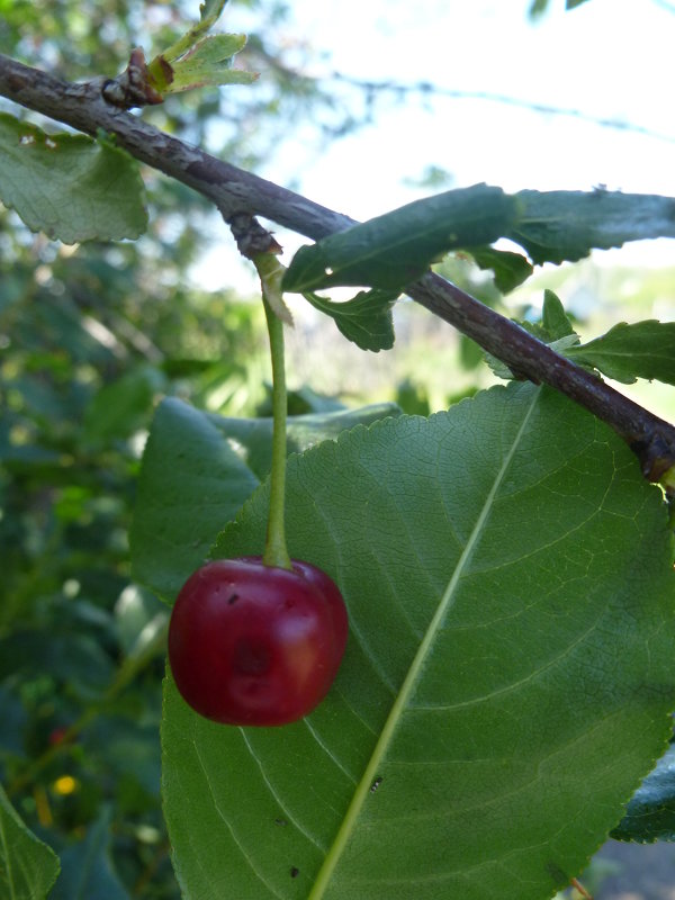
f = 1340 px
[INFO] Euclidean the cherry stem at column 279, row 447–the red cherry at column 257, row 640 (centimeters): 1.9
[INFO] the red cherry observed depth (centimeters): 12.2
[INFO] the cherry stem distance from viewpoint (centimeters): 12.8
